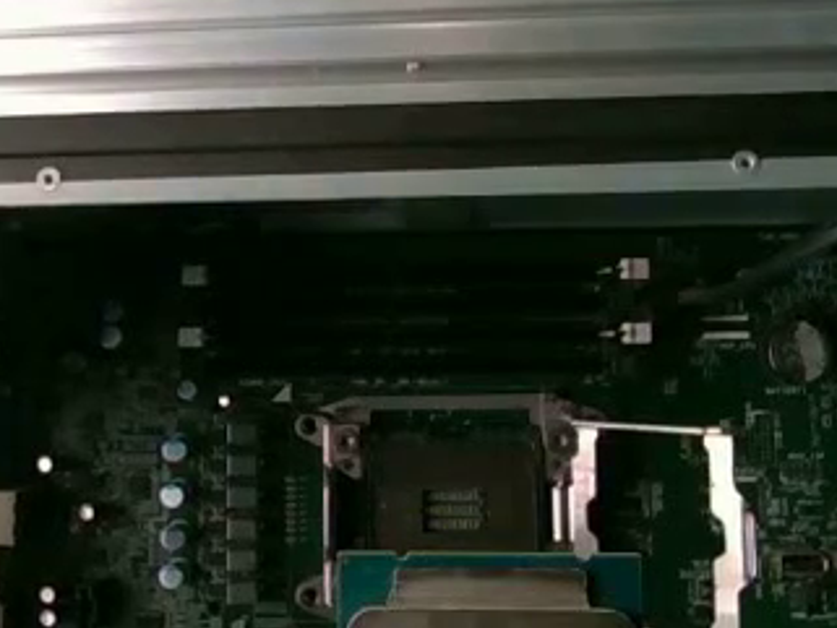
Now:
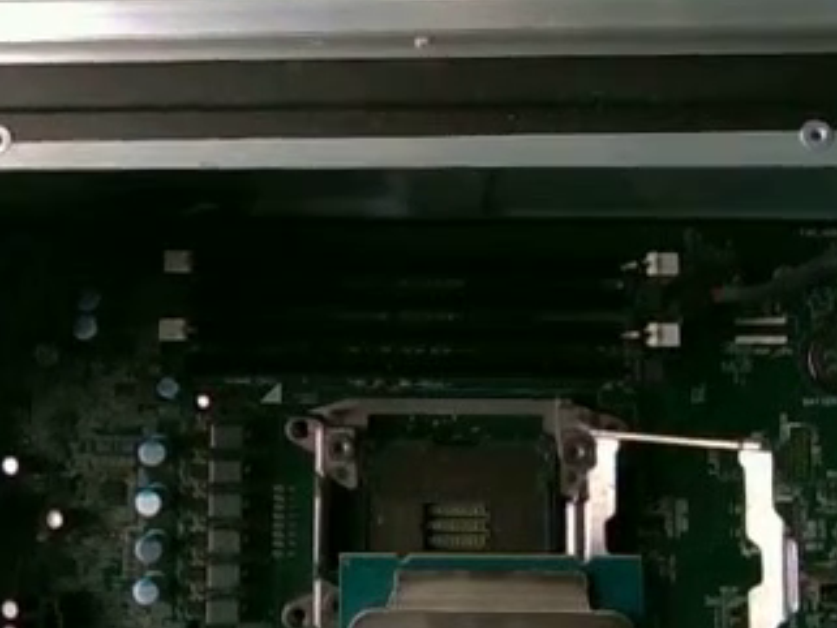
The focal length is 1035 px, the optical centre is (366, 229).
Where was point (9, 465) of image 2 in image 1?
[43, 464]
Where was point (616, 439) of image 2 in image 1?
[595, 428]
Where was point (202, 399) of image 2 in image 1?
[221, 399]
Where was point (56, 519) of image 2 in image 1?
[87, 513]
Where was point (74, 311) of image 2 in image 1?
[100, 322]
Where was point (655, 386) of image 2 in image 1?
[630, 380]
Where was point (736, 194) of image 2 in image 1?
[698, 204]
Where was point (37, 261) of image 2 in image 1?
[64, 277]
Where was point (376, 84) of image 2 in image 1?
[373, 127]
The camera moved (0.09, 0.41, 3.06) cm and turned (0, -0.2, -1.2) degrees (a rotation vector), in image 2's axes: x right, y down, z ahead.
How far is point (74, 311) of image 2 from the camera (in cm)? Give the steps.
In image 1: (100, 322)
Lens distortion: small
Without the rotation = (100, 322) rotated by (0, 0.2, 1.2) degrees = (102, 316)
Shift in x = 102 - 74 = 28 px
Pixels from centre = 102 - 366 = -264 px
Depth = (focal length * move right - pixels from centre * move ahead) / shift = (1035 * 0.09 - (-264) * 3.06) / 28 = (93.15 - (-807.84)) / 28 = 900.99 / 28 = 32.2 cm
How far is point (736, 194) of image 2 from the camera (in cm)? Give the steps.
In image 1: (698, 204)
Lens distortion: small
Without the rotation = (698, 204) rotated by (0, 0.2, 1.2) degrees = (702, 211)
Shift in x = 702 - 736 = -34 px
Pixels from centre = 702 - 366 = 336 px
Depth = (focal length * move right - pixels from centre * move ahead) / shift = (1035 * 0.09 - 336 * 3.06) / (-34) = (93.15 - 1028.16) / (-34) = -935.01 / (-34) = 27.5 cm
